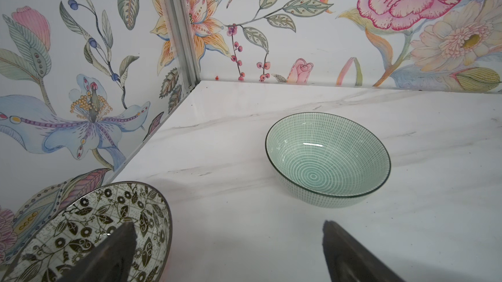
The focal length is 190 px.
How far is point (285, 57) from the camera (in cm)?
45.0
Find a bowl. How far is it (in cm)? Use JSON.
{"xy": [329, 159], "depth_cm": 23.2}
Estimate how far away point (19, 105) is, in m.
0.223
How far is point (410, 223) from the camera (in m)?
0.188
